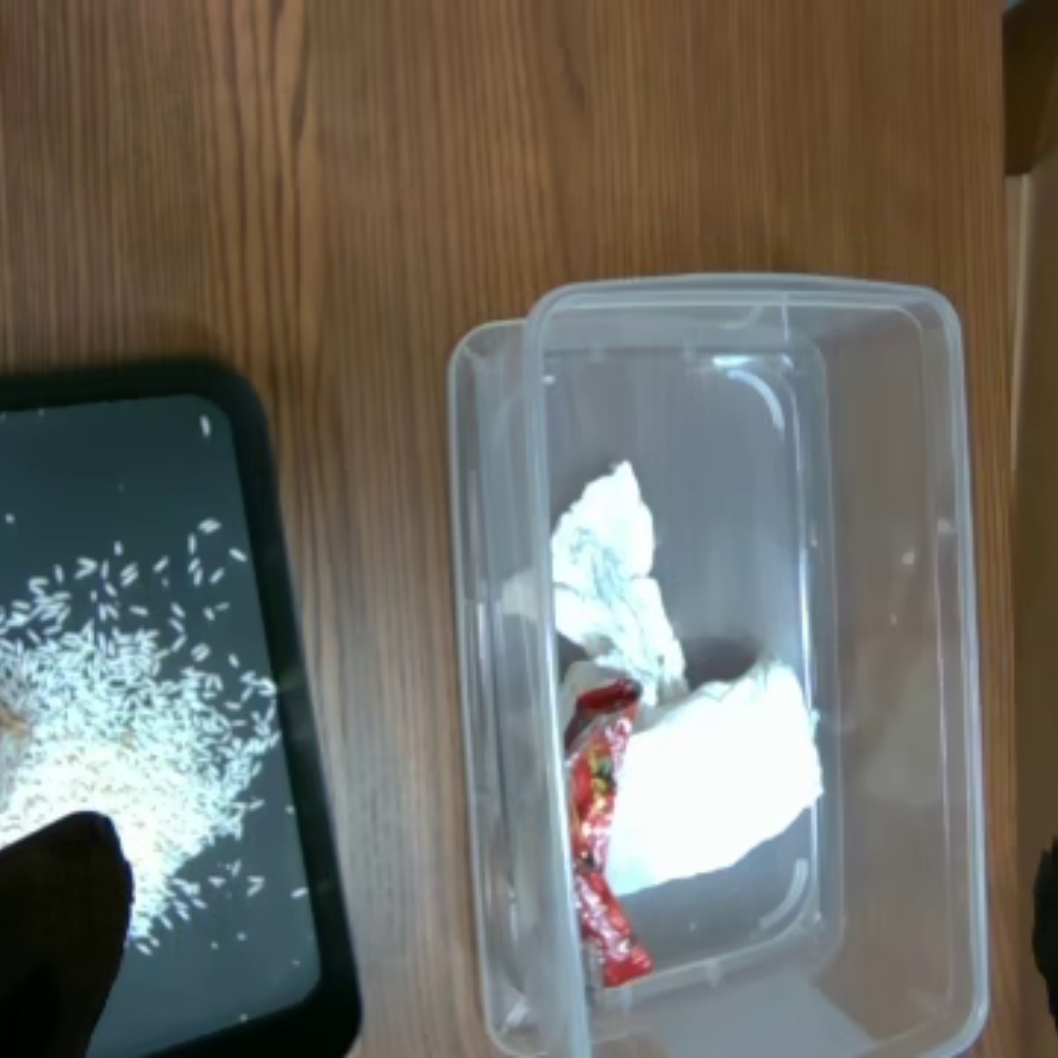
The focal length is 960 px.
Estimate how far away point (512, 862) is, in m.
0.407
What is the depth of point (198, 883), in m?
0.370
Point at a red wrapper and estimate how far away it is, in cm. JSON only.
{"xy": [601, 724], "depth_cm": 37.4}
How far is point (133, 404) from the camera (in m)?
0.356
